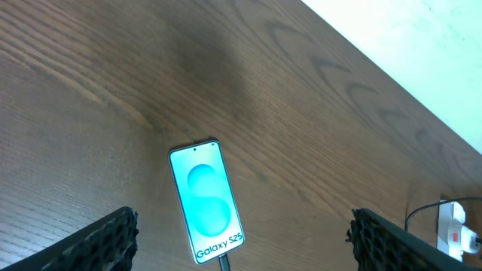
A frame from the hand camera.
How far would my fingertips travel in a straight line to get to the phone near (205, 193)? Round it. 23 cm.
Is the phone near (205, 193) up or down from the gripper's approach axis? Down.
